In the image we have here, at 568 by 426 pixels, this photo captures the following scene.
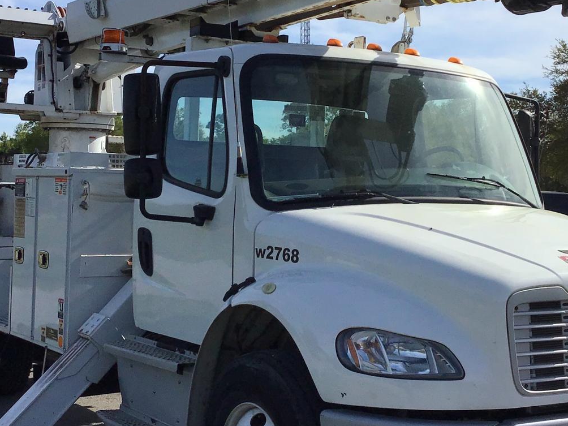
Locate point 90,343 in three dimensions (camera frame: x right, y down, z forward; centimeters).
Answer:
(-120, 81, 564)

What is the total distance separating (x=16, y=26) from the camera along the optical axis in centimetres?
878

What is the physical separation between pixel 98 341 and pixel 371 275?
240 centimetres

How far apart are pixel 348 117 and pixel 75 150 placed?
4839 mm

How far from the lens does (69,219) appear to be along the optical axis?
594 centimetres

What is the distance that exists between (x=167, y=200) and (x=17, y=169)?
182cm

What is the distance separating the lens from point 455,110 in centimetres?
510

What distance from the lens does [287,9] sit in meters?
6.26

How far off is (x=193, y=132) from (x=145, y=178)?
1.22 feet

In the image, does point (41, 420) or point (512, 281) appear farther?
point (41, 420)

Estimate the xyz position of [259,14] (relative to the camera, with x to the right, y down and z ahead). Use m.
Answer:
(-0.18, -1.45, 6.50)

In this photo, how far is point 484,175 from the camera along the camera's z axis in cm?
498

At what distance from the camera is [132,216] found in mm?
5909

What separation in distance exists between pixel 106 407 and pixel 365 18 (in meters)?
3.91

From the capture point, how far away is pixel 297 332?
12.8 ft

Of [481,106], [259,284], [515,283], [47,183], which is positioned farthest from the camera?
[47,183]

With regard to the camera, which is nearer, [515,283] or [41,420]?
[515,283]

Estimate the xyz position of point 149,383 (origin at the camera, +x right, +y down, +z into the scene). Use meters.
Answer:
(-0.79, 1.00, 5.34)

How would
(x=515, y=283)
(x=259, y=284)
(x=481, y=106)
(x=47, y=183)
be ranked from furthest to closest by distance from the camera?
(x=47, y=183), (x=481, y=106), (x=259, y=284), (x=515, y=283)

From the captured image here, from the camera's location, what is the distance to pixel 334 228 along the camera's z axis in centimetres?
411

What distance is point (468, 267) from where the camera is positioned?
3668 millimetres

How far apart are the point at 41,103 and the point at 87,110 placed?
479 millimetres
